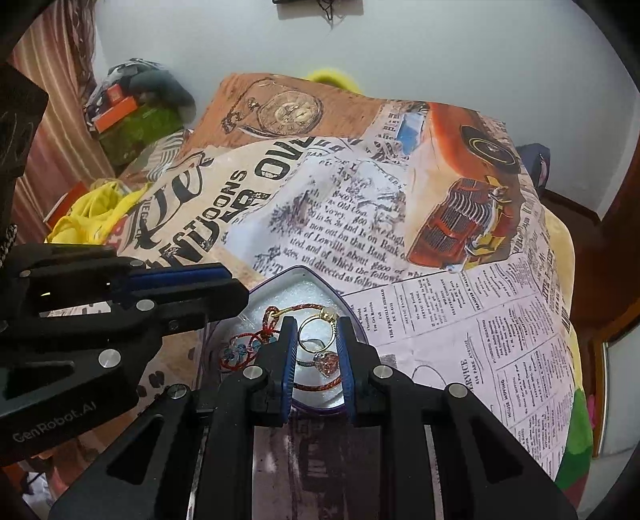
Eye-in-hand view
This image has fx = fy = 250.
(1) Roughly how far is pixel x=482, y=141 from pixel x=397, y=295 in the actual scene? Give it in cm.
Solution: approximately 46.2 cm
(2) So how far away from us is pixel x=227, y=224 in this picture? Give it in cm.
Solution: approximately 21.2 cm
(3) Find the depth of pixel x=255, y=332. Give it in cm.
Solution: approximately 15.4 cm
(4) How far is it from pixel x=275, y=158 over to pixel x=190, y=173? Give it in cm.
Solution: approximately 11.9 cm
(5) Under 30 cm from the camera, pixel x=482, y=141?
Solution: no
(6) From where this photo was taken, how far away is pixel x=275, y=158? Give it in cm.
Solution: approximately 26.7 cm
